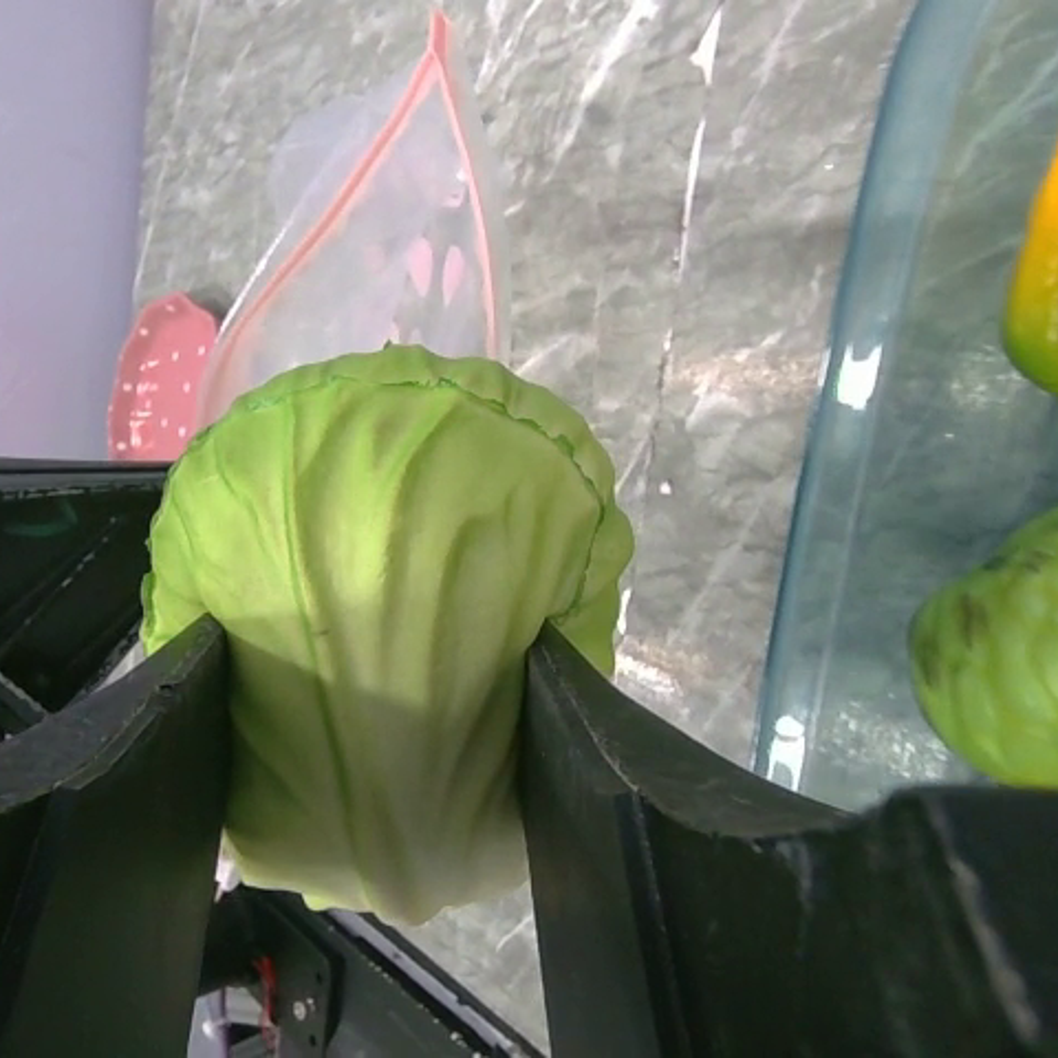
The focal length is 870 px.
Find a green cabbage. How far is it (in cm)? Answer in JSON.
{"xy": [391, 552], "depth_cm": 12.3}
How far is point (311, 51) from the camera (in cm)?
50.5
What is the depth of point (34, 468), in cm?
22.4
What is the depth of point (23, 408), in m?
0.693
